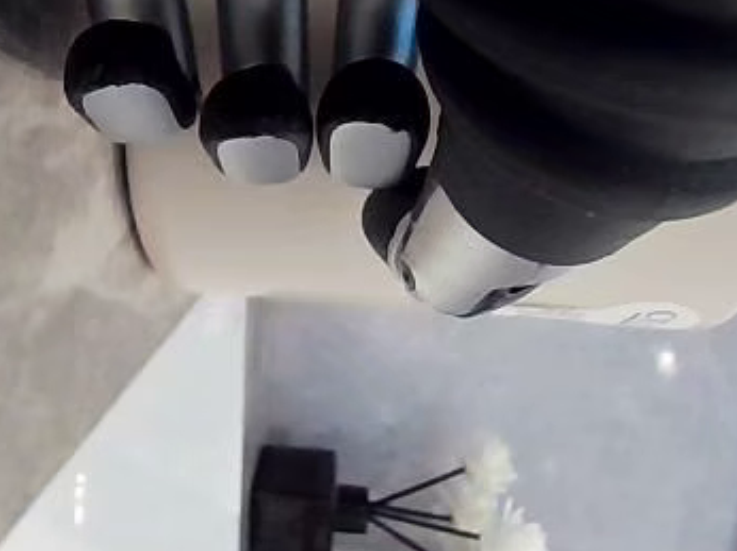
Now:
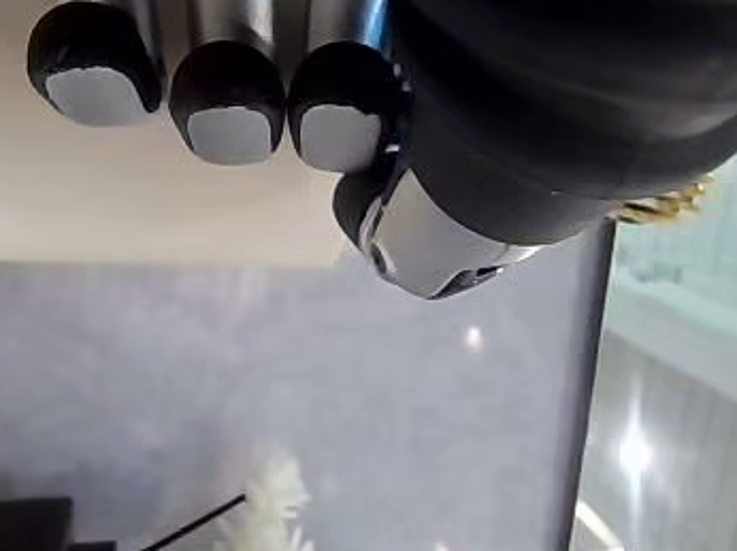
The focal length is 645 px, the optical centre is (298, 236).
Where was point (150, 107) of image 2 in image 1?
on the gripper
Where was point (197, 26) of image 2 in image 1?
on the gripper
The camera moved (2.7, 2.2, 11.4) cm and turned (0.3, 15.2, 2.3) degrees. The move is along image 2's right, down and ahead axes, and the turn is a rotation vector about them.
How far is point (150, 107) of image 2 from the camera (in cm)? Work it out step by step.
Same point in image 1: it moves with the camera, so can't triangulate
Estimated depth ≈ 10.6 cm
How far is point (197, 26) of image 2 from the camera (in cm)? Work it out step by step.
Same point in image 1: it moves with the camera, so can't triangulate
Estimated depth ≈ 10.8 cm
